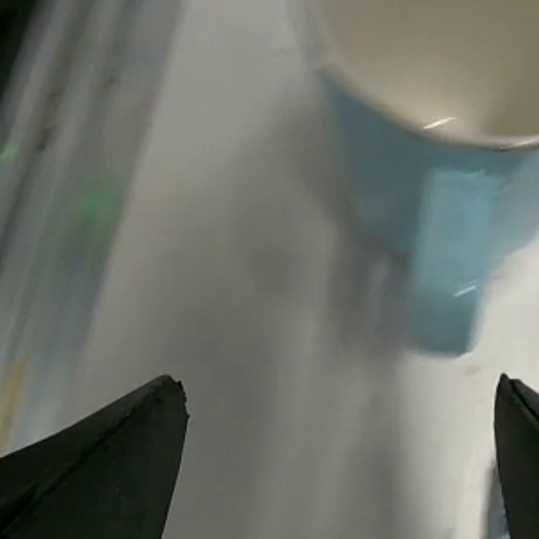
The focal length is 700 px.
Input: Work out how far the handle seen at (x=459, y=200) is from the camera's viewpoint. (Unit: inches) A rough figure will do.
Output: 6 inches, roughly.
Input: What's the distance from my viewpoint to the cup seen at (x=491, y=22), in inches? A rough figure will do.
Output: It's about 7 inches away.
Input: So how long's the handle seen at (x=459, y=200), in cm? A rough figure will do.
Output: It comes to about 4 centimeters.
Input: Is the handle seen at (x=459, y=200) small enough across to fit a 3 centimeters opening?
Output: Yes.
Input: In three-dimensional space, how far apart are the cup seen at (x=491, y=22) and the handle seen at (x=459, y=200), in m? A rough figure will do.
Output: About 0.07 meters apart.
